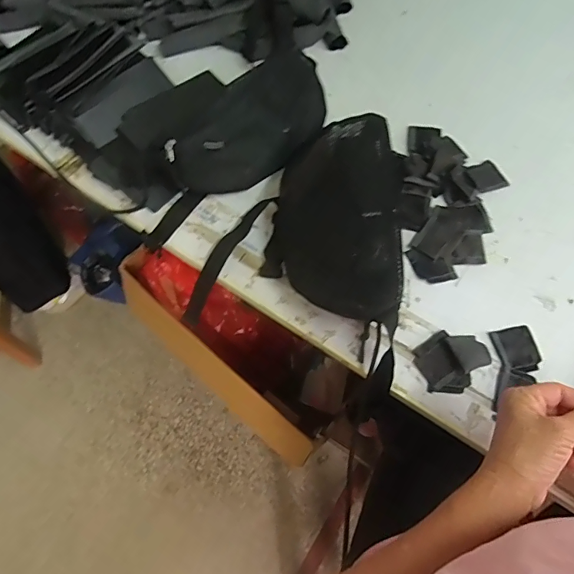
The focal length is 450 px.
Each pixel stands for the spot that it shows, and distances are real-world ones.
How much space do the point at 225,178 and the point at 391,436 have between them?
0.385 metres

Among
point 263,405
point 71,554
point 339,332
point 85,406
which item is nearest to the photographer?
point 339,332

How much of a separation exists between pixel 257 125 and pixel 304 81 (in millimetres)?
106

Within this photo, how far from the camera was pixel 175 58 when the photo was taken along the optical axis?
2.357 feet

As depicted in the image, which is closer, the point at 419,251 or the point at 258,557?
the point at 419,251

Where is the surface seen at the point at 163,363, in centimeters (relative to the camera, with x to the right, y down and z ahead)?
(-34.8, 21.7, 126.1)

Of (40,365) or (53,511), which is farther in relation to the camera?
(40,365)

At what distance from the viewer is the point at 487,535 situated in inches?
12.39

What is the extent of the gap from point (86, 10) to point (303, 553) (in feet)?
3.925

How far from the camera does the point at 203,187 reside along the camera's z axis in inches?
22.65

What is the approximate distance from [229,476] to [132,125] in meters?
0.890

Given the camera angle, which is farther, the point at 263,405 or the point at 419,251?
the point at 263,405

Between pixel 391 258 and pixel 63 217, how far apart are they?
974 millimetres

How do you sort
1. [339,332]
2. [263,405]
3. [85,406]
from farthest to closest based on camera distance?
[85,406] → [263,405] → [339,332]

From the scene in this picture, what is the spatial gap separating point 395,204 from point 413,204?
23 mm

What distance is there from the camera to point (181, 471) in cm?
114.8

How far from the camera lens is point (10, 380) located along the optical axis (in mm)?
1258

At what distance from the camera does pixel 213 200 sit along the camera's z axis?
1.965ft

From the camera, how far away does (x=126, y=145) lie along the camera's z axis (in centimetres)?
59.0

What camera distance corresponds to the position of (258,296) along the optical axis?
1.777ft

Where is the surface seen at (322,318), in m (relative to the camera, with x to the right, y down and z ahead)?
(0.041, 0.037, 0.528)

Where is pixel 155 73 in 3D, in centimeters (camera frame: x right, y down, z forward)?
(-18.9, -30.7, 64.4)

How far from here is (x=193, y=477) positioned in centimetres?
114.4
